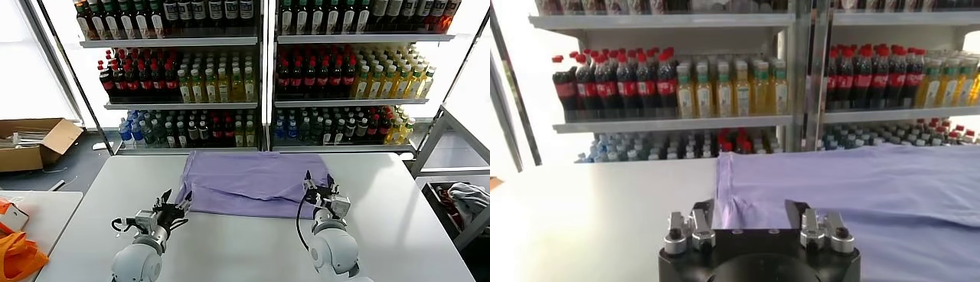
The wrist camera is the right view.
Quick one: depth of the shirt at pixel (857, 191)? Roughly 34 cm.
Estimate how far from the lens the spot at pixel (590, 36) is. That's 114 cm.
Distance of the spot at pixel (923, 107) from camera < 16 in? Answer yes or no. no
